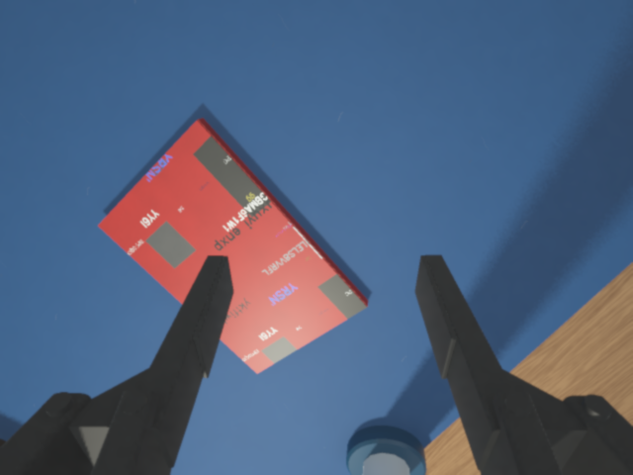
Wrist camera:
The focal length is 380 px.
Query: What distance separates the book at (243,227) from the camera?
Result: 333 mm
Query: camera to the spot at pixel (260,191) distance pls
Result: 317 mm
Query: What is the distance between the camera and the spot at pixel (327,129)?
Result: 298 mm
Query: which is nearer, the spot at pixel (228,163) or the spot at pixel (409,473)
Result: the spot at pixel (228,163)
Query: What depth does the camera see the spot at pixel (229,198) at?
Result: 324 mm
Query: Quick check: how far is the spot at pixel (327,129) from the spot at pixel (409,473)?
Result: 384 mm
